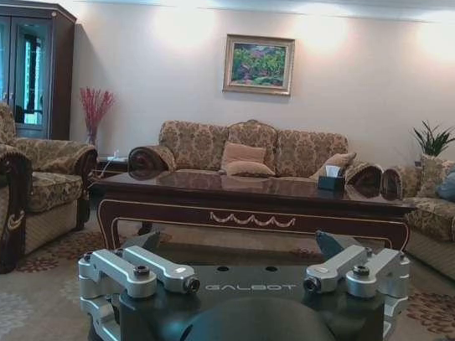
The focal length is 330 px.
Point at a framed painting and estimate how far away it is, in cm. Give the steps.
Location: (260, 64)
Endpoints: (225, 62), (292, 67)
Size in the image = sqrt((292 - 225)^2 + (67 - 62)^2) = 67 px
Real size: about 78.9 cm
Depth = focal length * real size / size in the image = 330 * 78.9 / 67 = 388.6 cm
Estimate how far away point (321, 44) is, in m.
3.797
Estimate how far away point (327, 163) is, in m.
3.266
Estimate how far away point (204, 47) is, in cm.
384.7
